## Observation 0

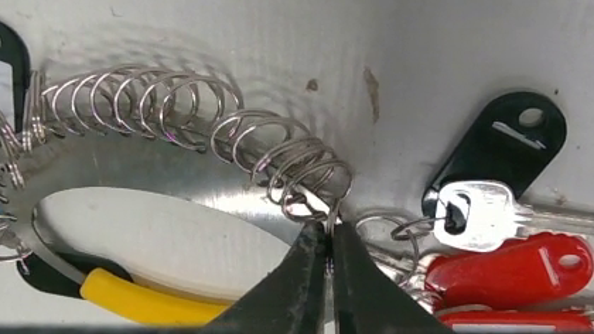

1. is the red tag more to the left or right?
right
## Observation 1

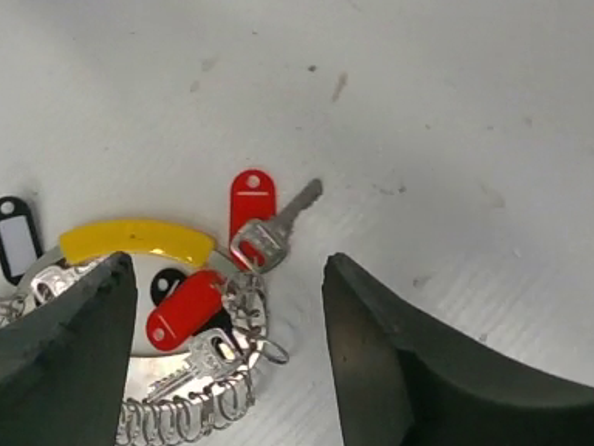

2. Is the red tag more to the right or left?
left
